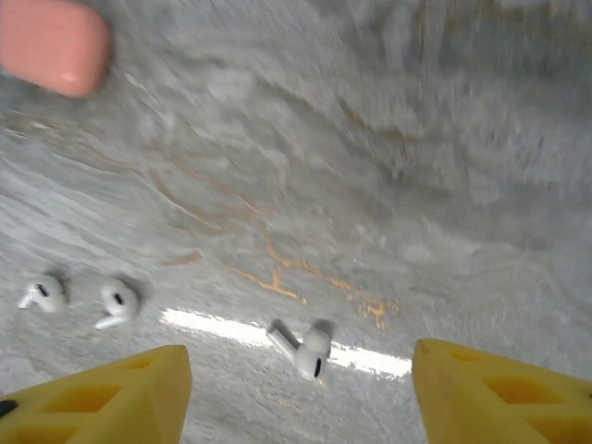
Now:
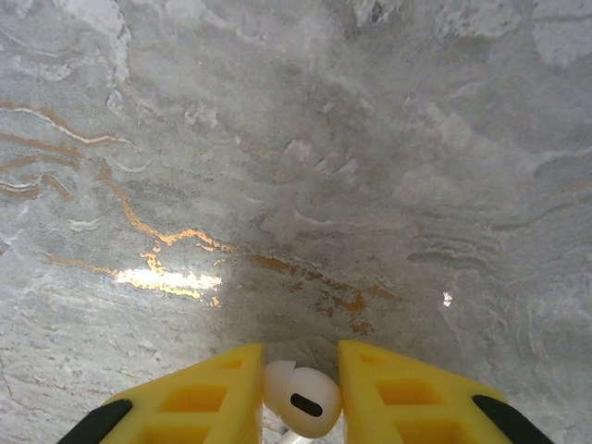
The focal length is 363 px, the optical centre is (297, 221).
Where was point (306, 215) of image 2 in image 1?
[359, 260]
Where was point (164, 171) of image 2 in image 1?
[292, 230]
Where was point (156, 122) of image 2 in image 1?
[294, 208]
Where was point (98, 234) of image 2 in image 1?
[251, 257]
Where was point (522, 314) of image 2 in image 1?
[469, 327]
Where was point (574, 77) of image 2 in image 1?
[488, 211]
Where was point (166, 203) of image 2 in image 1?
[290, 246]
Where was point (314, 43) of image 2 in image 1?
[372, 183]
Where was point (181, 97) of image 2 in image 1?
[308, 198]
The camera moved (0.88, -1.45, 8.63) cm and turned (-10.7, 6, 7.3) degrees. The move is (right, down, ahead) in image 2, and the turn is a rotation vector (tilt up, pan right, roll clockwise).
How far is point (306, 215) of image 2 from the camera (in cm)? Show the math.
Same point in image 1: (359, 260)
Lens distortion: small
Without the rotation = (359, 260) rotated by (10.7, -6, -7.3) degrees = (320, 186)
Shift in y = 186 − 215 = -29 px
Pixels from centre = 186 − 221 = -35 px
Depth = (focal length × move down − pixels from centre × move ahead) ÷ shift = (363 × (-1.45) − (-35) × 8.63) ÷ (-29) = (-526.35 − (-302.05)) ÷ (-29) = -224.3 ÷ (-29) = 7.7 cm
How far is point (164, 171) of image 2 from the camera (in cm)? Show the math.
Same point in image 1: (292, 230)
Lens distortion: small
Without the rotation = (292, 230) rotated by (10.7, -6, -7.3) degrees = (250, 165)
Shift in x = 250 − 164 = 86 px
Pixels from centre = 250 − 297 = -47 px
Depth = (focal length × move right − pixels from centre × move ahead) ÷ shift = (363 × 0.88 − (-47) × 8.63) ÷ 86 = (319.44 − (-405.61)) ÷ 86 = 725.05 ÷ 86 = 8.4 cm
